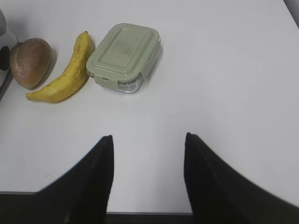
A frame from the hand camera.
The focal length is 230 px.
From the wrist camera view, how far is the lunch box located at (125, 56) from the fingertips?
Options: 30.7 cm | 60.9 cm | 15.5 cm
30.7 cm
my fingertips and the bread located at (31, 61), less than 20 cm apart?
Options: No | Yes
No
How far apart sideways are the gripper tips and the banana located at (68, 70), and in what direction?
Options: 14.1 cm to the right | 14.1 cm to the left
14.1 cm to the left
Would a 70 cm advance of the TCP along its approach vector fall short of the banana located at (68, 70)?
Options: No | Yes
No
